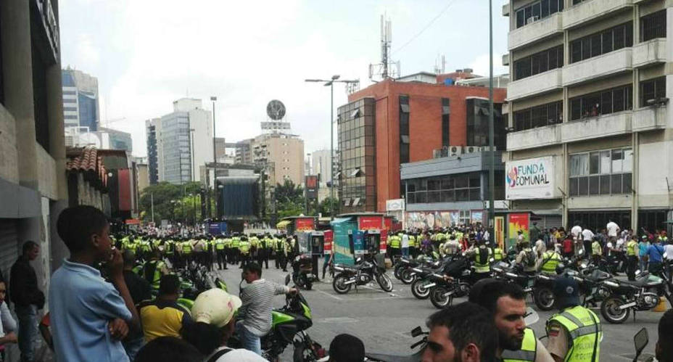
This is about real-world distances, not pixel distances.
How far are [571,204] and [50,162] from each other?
29.1 m

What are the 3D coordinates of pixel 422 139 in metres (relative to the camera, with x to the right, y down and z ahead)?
(9.85, -4.74, 63.72)

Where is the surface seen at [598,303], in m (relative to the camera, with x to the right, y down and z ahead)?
(6.32, 2.96, 13.41)

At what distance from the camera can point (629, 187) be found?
29500 millimetres

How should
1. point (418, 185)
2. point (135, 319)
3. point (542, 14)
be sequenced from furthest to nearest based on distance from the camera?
point (418, 185) → point (542, 14) → point (135, 319)

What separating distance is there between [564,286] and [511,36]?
122 ft

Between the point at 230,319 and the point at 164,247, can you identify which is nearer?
the point at 230,319

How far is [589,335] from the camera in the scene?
3.96 meters

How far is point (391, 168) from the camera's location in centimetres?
6256

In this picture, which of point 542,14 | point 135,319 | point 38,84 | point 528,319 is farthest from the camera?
point 542,14

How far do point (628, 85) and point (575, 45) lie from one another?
4754 millimetres

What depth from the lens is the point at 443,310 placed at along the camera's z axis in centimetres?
238

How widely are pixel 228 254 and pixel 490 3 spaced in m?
15.9

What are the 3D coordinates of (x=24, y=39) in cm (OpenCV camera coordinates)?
(-539, -244, 960)

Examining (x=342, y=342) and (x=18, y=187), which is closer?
(x=342, y=342)

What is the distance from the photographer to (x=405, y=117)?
6256 centimetres

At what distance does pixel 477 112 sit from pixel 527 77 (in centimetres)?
2860

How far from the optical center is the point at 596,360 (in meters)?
4.04

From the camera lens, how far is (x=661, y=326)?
2.89m

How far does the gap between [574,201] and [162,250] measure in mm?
23801

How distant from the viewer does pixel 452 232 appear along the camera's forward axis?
2945cm

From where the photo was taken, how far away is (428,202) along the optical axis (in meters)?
52.2

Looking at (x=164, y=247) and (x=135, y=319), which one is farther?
(x=164, y=247)
